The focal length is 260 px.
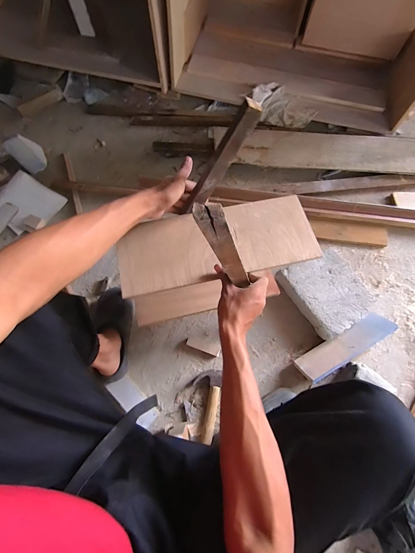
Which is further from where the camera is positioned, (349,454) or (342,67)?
(342,67)

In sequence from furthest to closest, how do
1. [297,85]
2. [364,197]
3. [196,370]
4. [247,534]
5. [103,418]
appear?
[297,85]
[364,197]
[196,370]
[103,418]
[247,534]

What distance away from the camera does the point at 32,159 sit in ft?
3.171

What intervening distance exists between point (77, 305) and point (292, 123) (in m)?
1.092

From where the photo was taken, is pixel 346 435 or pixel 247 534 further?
pixel 346 435

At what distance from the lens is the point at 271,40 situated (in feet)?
4.148

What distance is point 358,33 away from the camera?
1.072 m

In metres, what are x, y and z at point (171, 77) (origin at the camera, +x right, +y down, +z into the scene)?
(-0.149, -0.823, 1.089)

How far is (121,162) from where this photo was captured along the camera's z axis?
102.6 cm

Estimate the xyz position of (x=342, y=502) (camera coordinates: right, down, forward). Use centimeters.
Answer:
(16.3, 27.2, 31.7)

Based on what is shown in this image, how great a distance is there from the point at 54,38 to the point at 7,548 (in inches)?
62.64

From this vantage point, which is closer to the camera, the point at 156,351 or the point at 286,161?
the point at 156,351

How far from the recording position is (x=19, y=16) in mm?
1335

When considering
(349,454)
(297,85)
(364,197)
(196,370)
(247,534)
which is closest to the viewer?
(247,534)

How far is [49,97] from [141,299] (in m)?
1.067

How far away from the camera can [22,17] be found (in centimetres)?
134.6

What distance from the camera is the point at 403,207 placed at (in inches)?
38.23

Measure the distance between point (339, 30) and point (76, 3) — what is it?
1077 millimetres

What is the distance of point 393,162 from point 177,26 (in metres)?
0.964

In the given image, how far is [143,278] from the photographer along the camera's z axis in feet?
1.624

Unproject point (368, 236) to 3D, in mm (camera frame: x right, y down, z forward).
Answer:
(566, -139, 924)

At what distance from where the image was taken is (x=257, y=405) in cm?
36.7

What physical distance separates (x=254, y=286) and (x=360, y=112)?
1108 mm
